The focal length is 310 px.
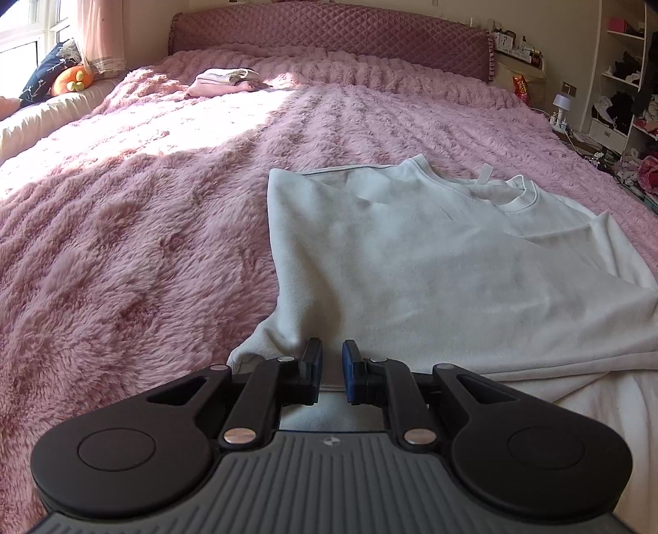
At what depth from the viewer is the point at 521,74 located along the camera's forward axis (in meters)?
1.337

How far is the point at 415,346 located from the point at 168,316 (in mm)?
146

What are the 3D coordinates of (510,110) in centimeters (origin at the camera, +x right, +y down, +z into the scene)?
(85.6, -77.7, 111.0)

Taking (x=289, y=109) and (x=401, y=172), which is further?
(x=289, y=109)

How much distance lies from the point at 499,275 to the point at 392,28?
1.834 metres

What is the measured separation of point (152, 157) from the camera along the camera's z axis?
0.360m

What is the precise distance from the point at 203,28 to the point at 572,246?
2080mm

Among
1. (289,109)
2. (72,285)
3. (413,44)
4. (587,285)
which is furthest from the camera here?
(413,44)

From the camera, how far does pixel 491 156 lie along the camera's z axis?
1.612 ft

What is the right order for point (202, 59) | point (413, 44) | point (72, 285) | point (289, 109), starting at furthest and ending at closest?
point (413, 44) > point (202, 59) > point (289, 109) > point (72, 285)

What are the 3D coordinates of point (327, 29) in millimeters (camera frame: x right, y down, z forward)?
(-14, -1408, 1348)

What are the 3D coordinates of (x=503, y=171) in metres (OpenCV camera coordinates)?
(0.285, -0.169, 0.427)

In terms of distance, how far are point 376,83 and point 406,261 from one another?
4.240ft

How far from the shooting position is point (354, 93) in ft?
3.254

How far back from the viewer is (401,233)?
0.246 metres

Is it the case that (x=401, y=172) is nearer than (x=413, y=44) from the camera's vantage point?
Yes

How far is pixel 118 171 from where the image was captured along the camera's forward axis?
315mm

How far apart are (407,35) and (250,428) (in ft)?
6.494

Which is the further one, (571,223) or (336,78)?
(336,78)

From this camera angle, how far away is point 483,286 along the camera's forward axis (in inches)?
8.08

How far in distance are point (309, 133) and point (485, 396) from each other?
1.614ft

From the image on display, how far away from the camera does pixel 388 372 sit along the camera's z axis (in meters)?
0.094

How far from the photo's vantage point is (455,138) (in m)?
0.579
